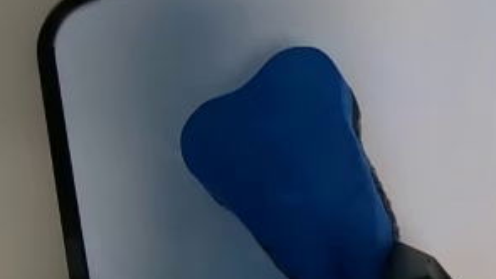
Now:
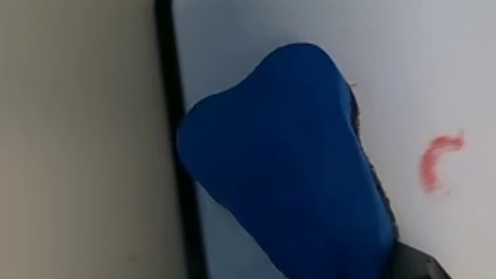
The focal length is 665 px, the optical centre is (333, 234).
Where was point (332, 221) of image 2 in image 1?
moved
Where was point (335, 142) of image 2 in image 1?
moved
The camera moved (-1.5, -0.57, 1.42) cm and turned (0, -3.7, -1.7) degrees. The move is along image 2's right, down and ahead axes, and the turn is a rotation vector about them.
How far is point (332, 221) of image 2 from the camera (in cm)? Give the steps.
In image 1: it moved, so can't triangulate
Depth by eye ~ 12.8 cm
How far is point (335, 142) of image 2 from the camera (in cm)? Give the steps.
In image 1: it moved, so can't triangulate
Depth by eye ~ 13.2 cm
